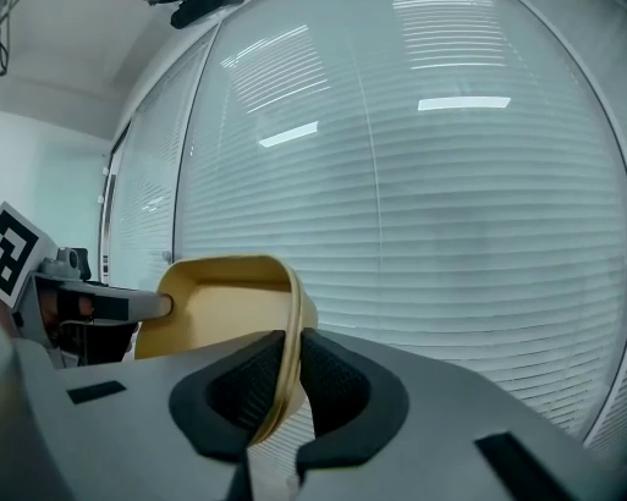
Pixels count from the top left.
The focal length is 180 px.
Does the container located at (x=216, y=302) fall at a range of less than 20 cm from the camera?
Yes.
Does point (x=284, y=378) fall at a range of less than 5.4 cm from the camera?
No.
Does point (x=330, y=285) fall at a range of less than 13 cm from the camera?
No.
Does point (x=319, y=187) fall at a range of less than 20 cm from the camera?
No.
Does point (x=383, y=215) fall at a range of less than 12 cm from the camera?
No.
